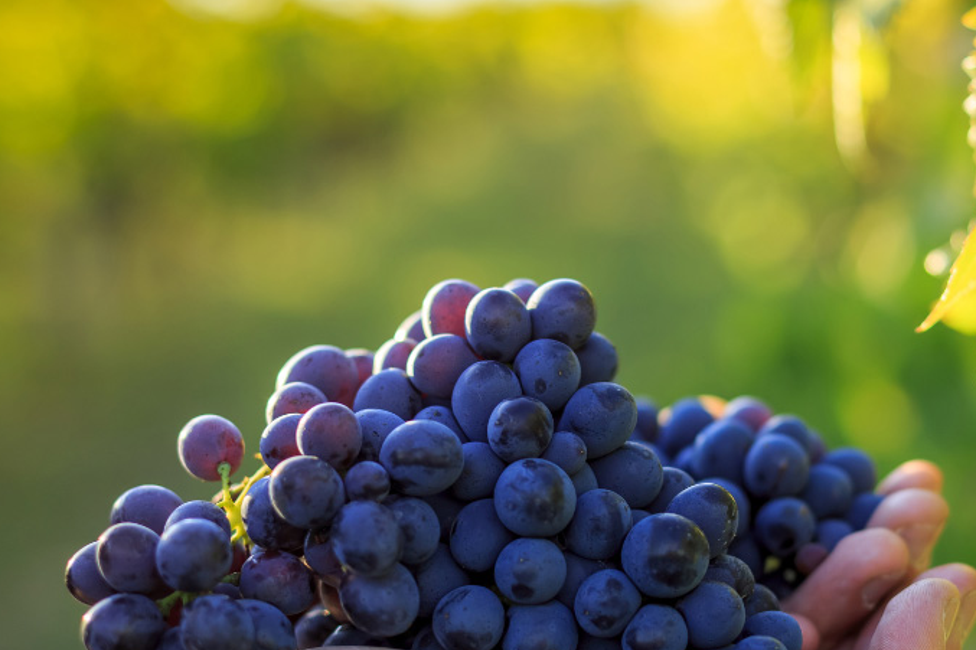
* **viewer distance to the bunch of grapes near (x=488, y=522) (centimeters):** 26.5
